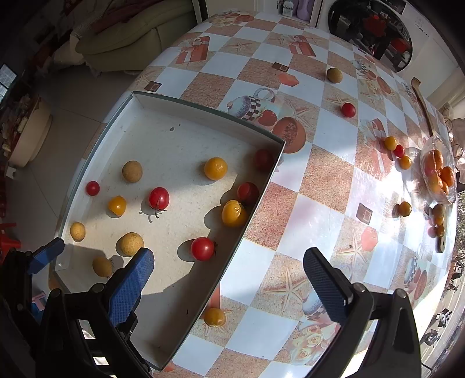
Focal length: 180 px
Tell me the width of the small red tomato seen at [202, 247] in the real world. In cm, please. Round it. about 2 centimeters
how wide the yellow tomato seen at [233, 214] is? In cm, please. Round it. about 2 centimeters
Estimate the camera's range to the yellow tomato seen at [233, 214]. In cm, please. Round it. about 16 centimeters
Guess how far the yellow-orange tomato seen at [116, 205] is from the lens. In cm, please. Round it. about 17 centimeters
